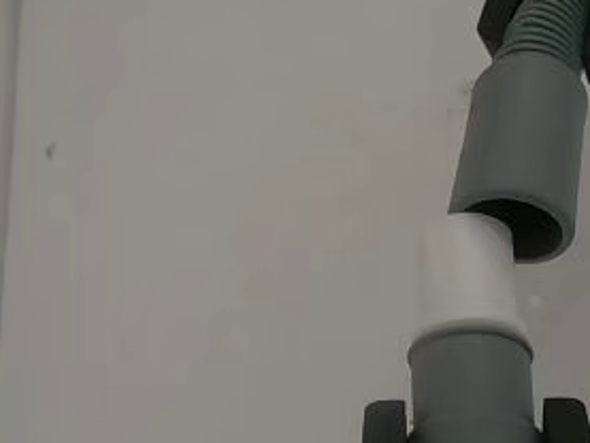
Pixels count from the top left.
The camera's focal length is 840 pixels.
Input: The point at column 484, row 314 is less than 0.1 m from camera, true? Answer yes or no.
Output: no
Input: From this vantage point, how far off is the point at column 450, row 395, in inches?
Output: 6 in
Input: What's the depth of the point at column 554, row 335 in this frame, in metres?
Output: 0.27 m
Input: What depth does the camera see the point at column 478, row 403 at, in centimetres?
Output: 14 cm
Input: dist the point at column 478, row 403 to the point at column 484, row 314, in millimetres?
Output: 19 mm
